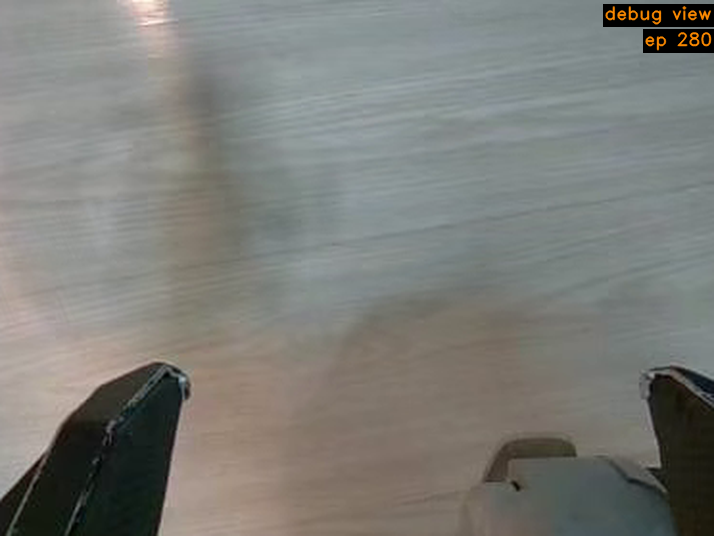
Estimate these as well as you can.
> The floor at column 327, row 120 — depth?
Roughly 586 millimetres.
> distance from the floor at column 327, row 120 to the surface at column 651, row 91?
Roughly 248 millimetres.
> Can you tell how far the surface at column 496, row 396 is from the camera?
Roughly 547 millimetres.
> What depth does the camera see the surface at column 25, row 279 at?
Roughly 553 millimetres.
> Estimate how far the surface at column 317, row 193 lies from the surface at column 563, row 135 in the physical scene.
Roughly 189 millimetres.
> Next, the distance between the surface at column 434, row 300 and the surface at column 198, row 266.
Roughly 168 millimetres.
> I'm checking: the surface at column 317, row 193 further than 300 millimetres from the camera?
Yes.
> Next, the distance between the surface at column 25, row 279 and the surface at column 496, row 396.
Roughly 337 millimetres.
